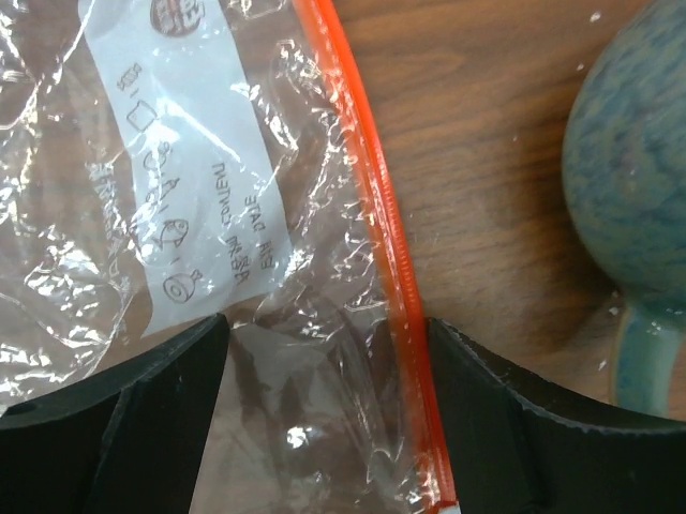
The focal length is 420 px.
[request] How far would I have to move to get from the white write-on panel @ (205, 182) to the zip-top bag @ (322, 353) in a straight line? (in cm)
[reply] 7.7 centimetres
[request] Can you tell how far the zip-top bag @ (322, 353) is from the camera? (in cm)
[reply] 15.4 centimetres
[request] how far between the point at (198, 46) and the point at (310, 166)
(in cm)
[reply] 6.1 centimetres
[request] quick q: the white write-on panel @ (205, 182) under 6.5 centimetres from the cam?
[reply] no
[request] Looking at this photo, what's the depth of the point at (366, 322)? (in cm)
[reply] 15.3 centimetres
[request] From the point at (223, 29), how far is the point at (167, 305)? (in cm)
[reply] 10.5 centimetres
